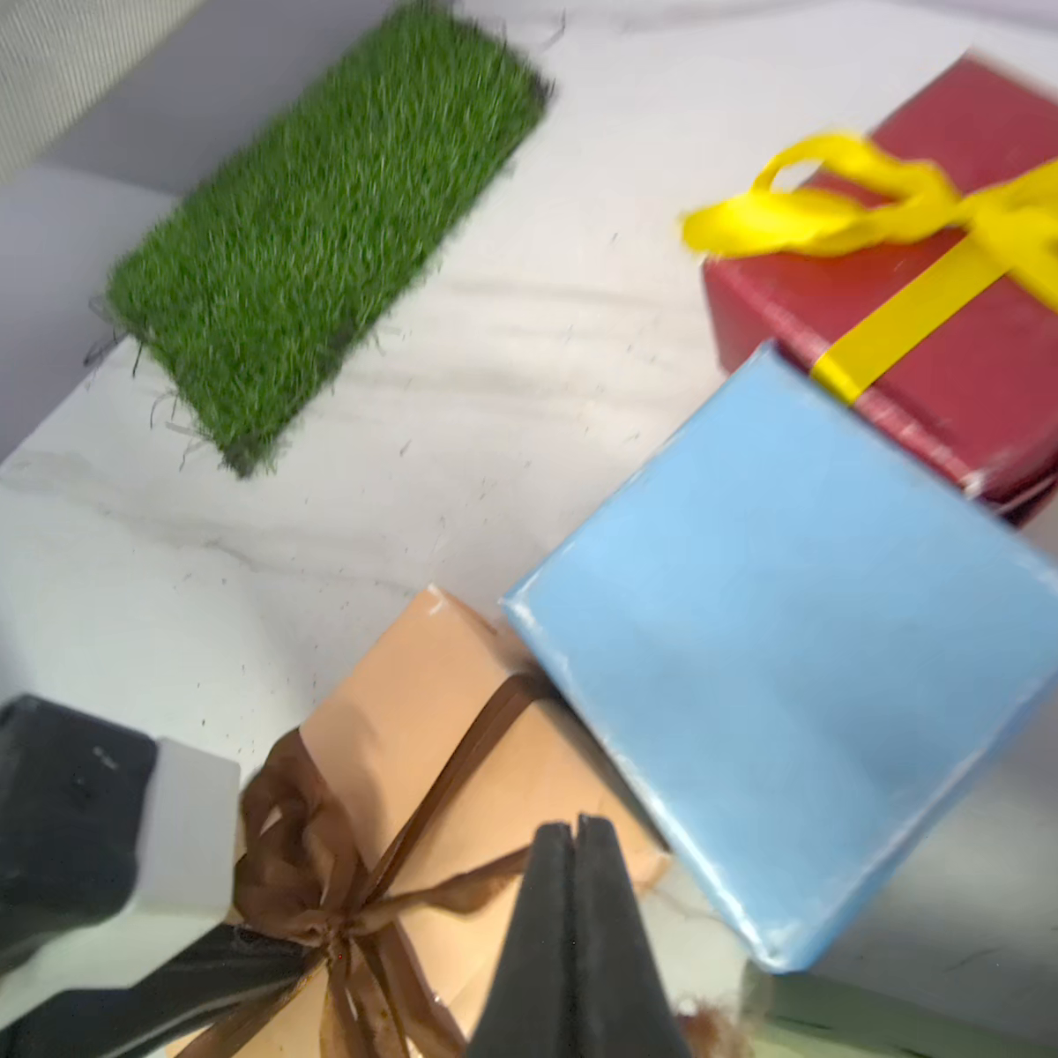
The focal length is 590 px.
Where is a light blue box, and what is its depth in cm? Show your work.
Pixel: (799, 633)
Edges: (642, 800), (929, 471)
Size in pixels = sqrt((929 - 642)**2 + (800 - 471)**2) = 437 px
Real size ~ 12.8 cm
Depth = focal length * real size / size in pixels = 590 * 12.8 / 437 = 17.3 cm
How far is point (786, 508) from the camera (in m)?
0.193
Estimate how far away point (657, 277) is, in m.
0.343
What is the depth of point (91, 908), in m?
0.092
